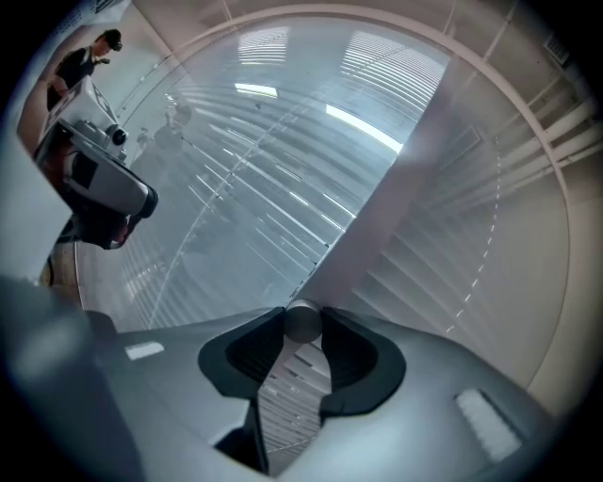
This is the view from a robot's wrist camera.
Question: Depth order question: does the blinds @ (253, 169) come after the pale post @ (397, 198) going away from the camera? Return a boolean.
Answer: True

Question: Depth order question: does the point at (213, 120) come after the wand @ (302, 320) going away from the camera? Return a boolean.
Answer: True

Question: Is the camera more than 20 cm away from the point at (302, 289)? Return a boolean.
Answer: False

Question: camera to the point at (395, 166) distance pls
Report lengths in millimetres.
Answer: It's about 121 mm away.

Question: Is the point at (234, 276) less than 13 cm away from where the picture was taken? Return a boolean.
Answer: False

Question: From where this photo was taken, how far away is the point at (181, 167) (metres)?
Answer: The depth is 0.209 m.

